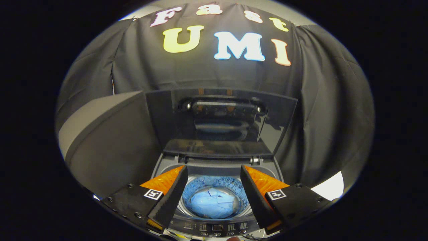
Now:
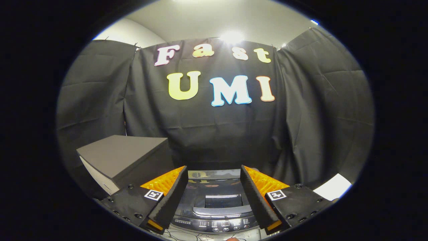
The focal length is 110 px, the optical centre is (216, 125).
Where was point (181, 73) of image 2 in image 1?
[180, 28]
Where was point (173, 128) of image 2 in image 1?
[165, 83]
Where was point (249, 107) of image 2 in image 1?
[261, 66]
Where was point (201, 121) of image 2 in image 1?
[200, 76]
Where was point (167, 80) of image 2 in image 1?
[162, 35]
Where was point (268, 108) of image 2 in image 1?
[281, 73]
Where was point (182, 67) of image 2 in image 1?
[182, 23]
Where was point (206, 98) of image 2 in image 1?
[208, 51]
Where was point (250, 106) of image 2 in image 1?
[263, 65]
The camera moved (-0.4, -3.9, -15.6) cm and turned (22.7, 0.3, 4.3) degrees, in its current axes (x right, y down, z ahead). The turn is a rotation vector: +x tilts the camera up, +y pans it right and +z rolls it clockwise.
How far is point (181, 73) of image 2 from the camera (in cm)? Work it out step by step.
Same point in image 1: (180, 28)
Lens distortion: too large to triangulate
Depth ≈ 91.8 cm
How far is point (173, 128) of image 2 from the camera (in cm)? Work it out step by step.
Same point in image 1: (165, 83)
Lens distortion: too large to triangulate
Depth ≈ 93.6 cm
